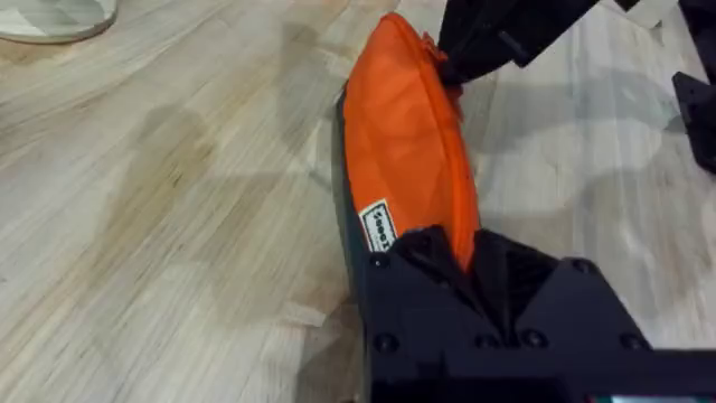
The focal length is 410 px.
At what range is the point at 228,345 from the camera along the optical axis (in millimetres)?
215

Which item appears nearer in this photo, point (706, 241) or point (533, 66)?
point (706, 241)

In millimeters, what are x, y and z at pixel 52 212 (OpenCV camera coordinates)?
(-171, 4, 230)

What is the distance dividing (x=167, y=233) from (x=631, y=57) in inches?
25.28

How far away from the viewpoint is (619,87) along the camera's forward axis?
512 mm

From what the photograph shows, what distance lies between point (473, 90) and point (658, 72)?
0.35 m

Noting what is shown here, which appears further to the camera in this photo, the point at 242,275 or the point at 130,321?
the point at 242,275

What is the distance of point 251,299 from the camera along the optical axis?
0.763 ft

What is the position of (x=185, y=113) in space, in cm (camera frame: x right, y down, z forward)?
(-12.4, -6.7, 29.8)

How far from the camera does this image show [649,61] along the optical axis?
58.6cm

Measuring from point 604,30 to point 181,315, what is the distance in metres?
0.68

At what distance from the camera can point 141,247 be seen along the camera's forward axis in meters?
0.23

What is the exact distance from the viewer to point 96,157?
0.26 metres

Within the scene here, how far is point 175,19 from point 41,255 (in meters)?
0.23

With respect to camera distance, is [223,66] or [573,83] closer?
[223,66]

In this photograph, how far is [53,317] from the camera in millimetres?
201

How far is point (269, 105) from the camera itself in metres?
0.33

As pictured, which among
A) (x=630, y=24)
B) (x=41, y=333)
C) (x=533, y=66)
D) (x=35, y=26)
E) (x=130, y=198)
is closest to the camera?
(x=41, y=333)

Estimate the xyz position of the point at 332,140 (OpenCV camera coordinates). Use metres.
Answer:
(-0.017, -0.051, 0.322)

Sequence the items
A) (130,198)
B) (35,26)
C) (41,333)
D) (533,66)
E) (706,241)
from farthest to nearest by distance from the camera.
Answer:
(533,66), (706,241), (35,26), (130,198), (41,333)

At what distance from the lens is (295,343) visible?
0.740ft

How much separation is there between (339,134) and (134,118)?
0.15 m

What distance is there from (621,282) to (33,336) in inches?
15.12
